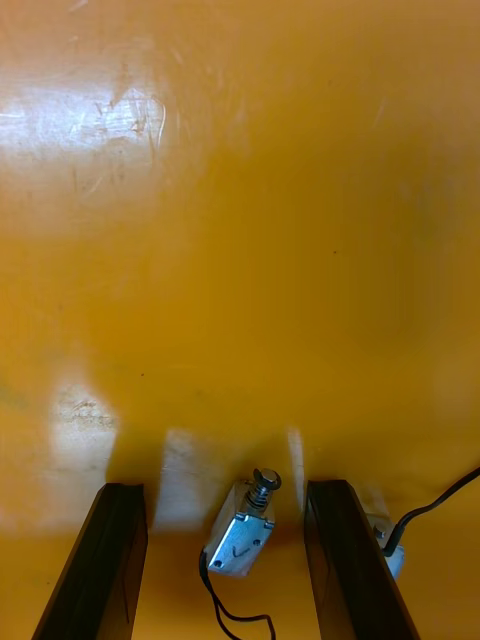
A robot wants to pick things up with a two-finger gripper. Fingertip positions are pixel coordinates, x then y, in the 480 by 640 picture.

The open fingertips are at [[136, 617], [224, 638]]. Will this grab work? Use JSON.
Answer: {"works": false, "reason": "misses"}

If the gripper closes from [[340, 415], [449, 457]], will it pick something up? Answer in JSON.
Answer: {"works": false, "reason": "misses"}

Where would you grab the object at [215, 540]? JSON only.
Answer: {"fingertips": [[172, 511], [293, 550]]}

